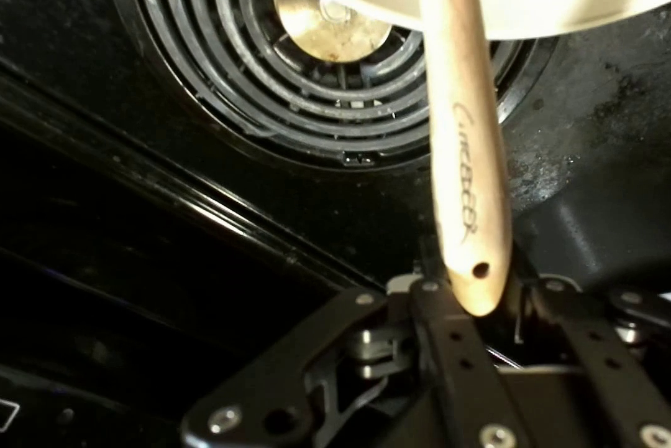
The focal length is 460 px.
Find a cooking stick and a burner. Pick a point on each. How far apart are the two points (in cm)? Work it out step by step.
Cooking stick: at (468, 157), depth: about 13.6 cm
Burner: at (338, 112), depth: about 26.7 cm
Gap across the image: about 7.0 cm
Depth gap = 26.7 - 13.6 = 13.1 cm
Distance = sqrt(gap across the image^2 + depth gap^2) = sqrt(7.0^2 + 13.1^2) = 14.9 cm
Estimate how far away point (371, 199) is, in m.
0.329
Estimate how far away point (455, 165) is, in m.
0.137
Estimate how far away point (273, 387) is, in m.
0.089
